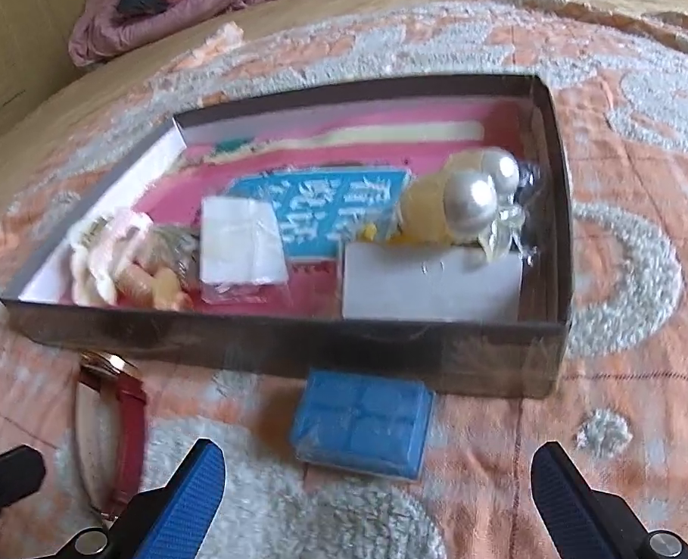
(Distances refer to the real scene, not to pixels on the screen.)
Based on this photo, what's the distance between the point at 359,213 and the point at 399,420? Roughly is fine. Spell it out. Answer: thirteen centimetres
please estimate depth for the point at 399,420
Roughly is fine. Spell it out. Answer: fourteen centimetres
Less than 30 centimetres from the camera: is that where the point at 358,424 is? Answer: yes
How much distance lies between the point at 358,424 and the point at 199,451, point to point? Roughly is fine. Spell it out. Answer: six centimetres
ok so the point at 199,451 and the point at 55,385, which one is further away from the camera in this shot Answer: the point at 55,385
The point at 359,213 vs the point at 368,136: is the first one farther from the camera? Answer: no
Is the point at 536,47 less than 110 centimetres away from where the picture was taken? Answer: yes
